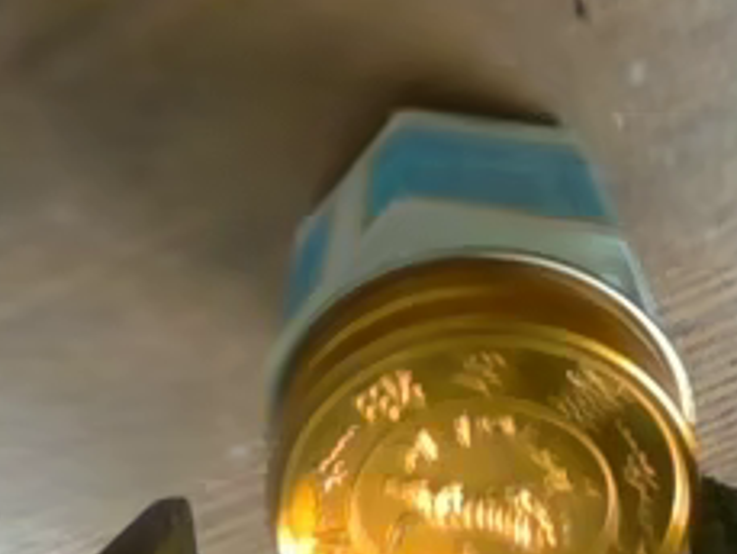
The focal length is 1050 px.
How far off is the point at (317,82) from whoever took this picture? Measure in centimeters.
12.9 cm

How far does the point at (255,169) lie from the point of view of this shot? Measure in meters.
0.135 m

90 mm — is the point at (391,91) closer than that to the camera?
no

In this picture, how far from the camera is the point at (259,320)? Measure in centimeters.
14.6 cm

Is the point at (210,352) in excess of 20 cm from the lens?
no

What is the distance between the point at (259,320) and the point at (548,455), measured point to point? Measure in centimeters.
6.7 cm

